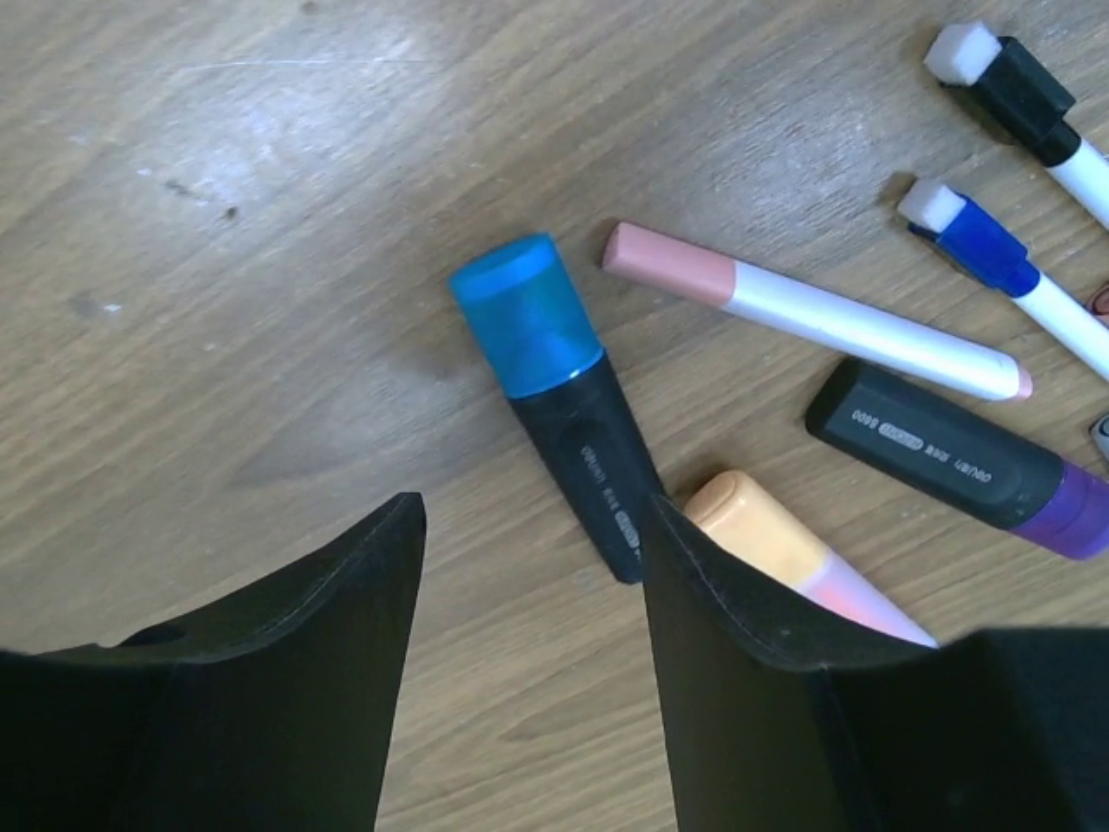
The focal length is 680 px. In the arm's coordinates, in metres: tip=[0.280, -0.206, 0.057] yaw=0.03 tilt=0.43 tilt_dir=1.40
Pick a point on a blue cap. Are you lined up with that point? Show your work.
Blue cap: at (527, 319)
Where the gripper would land: (524, 442)
Offset right in the picture ≈ 0.001 m
Offset up in the picture ≈ 0.035 m
Picture right, in the arm's axes = (cos(yaw), sin(yaw)) = (cos(0.03), sin(0.03)) = (1.000, 0.030)
Picture up, in the arm's axes = (-sin(yaw), cos(yaw)) = (-0.030, 1.000)
Move = offset right * picture right + offset up * picture up = 0.001 * (1.000, 0.030) + 0.035 * (-0.030, 1.000) = (0.000, 0.035) m
New position = tip + move = (0.280, -0.206) + (0.000, 0.035) = (0.280, -0.171) m
Length of the move = sqrt(0.000^2 + 0.035^2) = 0.035 m
Lined up (within 0.02 m)? 0.035 >= 0.02, so no
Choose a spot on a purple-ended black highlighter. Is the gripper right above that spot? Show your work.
Purple-ended black highlighter: at (945, 460)
Where the gripper would land: (524, 442)
Offset right in the picture ≈ 0.116 m
Offset up in the picture ≈ -0.009 m
Picture right, in the arm's axes = (cos(yaw), sin(yaw)) = (cos(0.03), sin(0.03)) = (1.000, 0.030)
Picture up, in the arm's axes = (-sin(yaw), cos(yaw)) = (-0.030, 1.000)
Move = offset right * picture right + offset up * picture up = 0.116 * (1.000, 0.030) + (-0.009) * (-0.030, 1.000) = (0.116, -0.006) m
New position = tip + move = (0.280, -0.206) + (0.116, -0.006) = (0.396, -0.212) m
Length of the move = sqrt(0.116^2 + (-0.006)^2) = 0.116 m
Lined up (within 0.02 m)? 0.116 >= 0.02, so no
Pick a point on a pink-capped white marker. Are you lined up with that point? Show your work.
Pink-capped white marker: at (815, 312)
Where the gripper would land: (524, 442)
Offset right in the picture ≈ 0.073 m
Offset up in the picture ≈ 0.033 m
Picture right, in the arm's axes = (cos(yaw), sin(yaw)) = (cos(0.03), sin(0.03)) = (1.000, 0.030)
Picture up, in the arm's axes = (-sin(yaw), cos(yaw)) = (-0.030, 1.000)
Move = offset right * picture right + offset up * picture up = 0.073 * (1.000, 0.030) + 0.033 * (-0.030, 1.000) = (0.072, 0.035) m
New position = tip + move = (0.280, -0.206) + (0.072, 0.035) = (0.352, -0.171) m
Length of the move = sqrt(0.072^2 + 0.035^2) = 0.080 m
Lined up (within 0.02 m)? 0.080 >= 0.02, so no
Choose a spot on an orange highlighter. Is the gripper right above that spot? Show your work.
Orange highlighter: at (763, 534)
Where the gripper would land: (524, 442)
Offset right in the picture ≈ 0.066 m
Offset up in the picture ≈ -0.030 m
Picture right, in the arm's axes = (cos(yaw), sin(yaw)) = (cos(0.03), sin(0.03)) = (1.000, 0.030)
Picture up, in the arm's axes = (-sin(yaw), cos(yaw)) = (-0.030, 1.000)
Move = offset right * picture right + offset up * picture up = 0.066 * (1.000, 0.030) + (-0.030) * (-0.030, 1.000) = (0.067, -0.028) m
New position = tip + move = (0.280, -0.206) + (0.067, -0.028) = (0.347, -0.234) m
Length of the move = sqrt(0.067^2 + (-0.028)^2) = 0.073 m
Lined up (within 0.02 m)? 0.073 >= 0.02, so no
